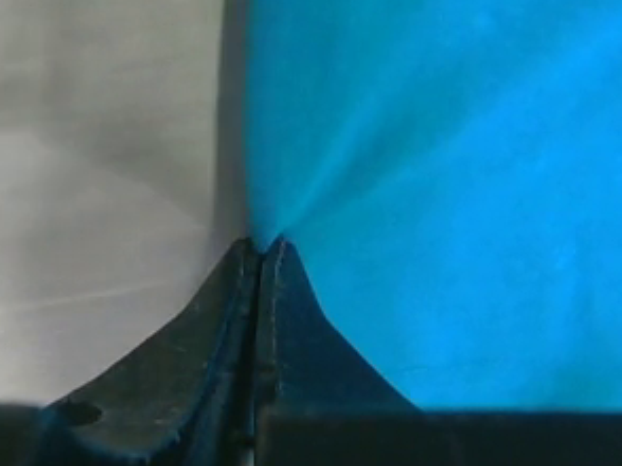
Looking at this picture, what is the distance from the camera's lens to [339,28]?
12.8cm

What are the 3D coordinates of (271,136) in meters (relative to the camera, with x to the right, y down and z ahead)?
(-0.007, -0.016, 0.139)

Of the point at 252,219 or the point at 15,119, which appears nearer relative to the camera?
the point at 15,119

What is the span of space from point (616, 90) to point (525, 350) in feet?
0.241

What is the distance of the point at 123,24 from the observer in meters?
0.118

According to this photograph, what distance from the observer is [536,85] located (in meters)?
0.146

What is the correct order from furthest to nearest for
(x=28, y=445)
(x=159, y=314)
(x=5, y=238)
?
(x=159, y=314), (x=5, y=238), (x=28, y=445)

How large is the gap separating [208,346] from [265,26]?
53mm

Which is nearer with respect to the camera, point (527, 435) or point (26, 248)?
point (527, 435)

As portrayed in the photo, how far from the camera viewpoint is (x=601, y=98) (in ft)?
0.505

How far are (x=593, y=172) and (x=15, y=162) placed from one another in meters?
0.111

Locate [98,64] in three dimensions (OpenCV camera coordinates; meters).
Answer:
(-0.032, -0.025, 0.122)

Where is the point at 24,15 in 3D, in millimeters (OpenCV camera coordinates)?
(-40, -30, 113)

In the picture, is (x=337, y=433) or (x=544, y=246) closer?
(x=337, y=433)

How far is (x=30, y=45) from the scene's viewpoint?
0.382 feet

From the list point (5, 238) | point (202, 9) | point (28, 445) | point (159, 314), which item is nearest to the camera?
point (28, 445)

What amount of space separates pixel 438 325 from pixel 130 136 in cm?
8.7

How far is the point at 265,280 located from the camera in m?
0.122

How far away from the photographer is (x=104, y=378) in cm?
8.8

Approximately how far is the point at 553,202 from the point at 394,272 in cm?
3.5

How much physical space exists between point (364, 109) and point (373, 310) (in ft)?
0.176

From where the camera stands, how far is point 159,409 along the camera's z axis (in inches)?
3.06

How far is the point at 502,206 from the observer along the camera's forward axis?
167mm
